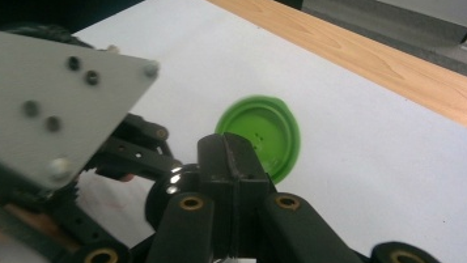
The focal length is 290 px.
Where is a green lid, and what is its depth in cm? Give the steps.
Position in the image: (262, 132)
Opposite edges: (234, 103), (296, 157)
Size in pixels = sqrt((296 - 234)^2 + (157 - 103)^2) = 82 px
True size: about 3.6 cm
Distance = focal length * true size / size in pixels = 290 * 3.6 / 82 = 12.7 cm
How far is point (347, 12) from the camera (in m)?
1.461
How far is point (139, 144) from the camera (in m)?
0.164
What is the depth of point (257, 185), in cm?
8.7
